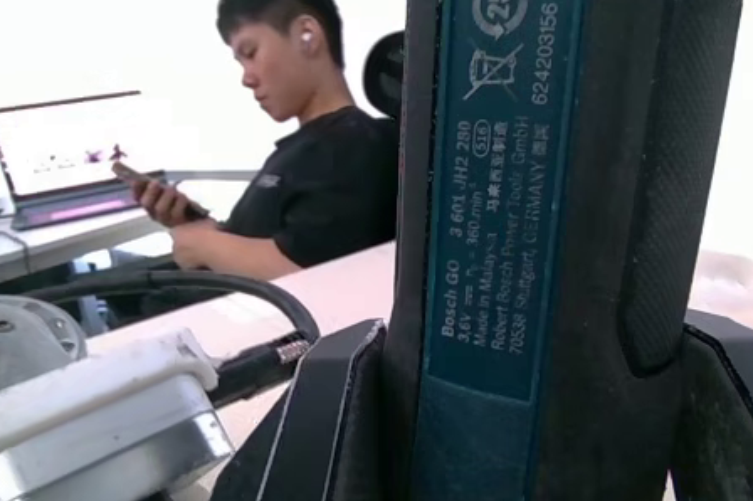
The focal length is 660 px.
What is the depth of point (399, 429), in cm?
7.9
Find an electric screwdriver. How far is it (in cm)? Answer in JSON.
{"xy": [570, 56], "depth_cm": 6.0}
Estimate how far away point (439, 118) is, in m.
0.067
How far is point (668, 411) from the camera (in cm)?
7.6
